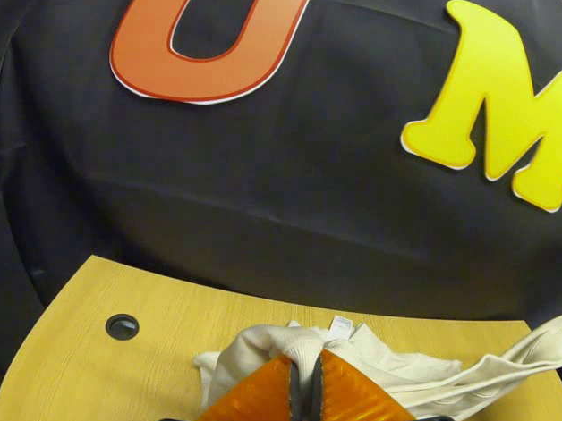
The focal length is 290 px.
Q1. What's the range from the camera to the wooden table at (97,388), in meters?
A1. ~0.233 m

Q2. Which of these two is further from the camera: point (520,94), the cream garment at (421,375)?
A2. the cream garment at (421,375)

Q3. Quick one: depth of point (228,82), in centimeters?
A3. ~29.9 cm

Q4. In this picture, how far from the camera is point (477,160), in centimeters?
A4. ~30.4 cm

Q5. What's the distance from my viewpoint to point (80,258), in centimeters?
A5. ~47.5 cm

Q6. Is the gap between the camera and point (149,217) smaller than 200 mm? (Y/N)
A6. N

